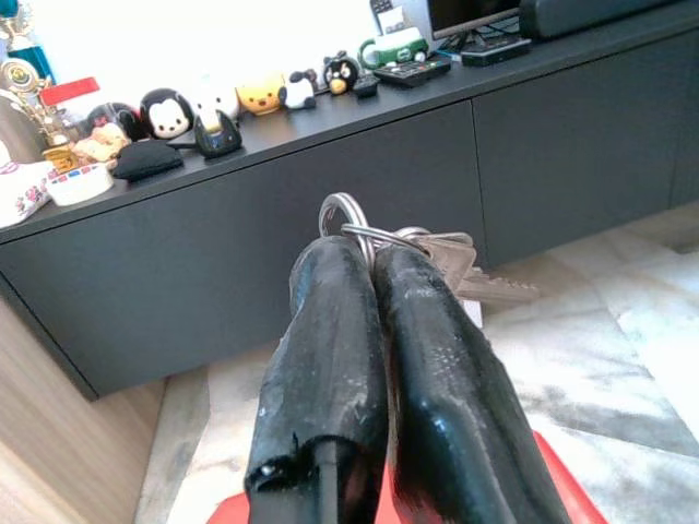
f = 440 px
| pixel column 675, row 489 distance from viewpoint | 65 cm. |
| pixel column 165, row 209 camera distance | 69 cm. |
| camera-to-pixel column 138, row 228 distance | 69 cm. |
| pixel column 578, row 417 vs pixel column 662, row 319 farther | Pixel column 662, row 319. |
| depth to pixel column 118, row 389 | 81 cm. |
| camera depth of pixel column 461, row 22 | 89 cm. |
